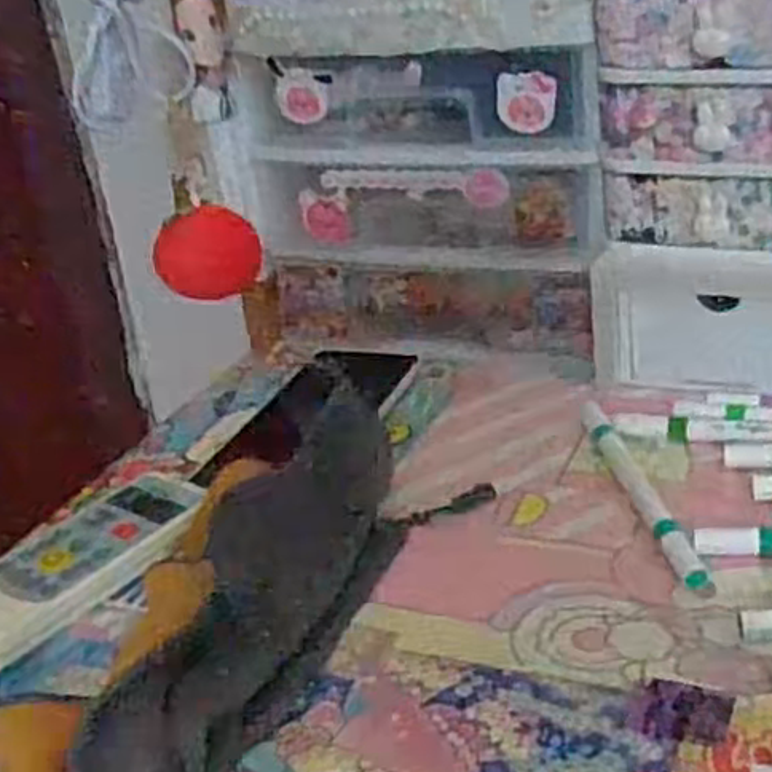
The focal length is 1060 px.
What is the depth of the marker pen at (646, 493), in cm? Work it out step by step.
Edges: (585, 404), (705, 593)
Real span parallel to the image plane ≈ 11.2 cm
Span in pixels = √((705 − 585)² + (593 − 404)²) = 224 px
Depth = focal length × real span / span in pixels = 1060 × 11.2 / 224 = 53.0 cm
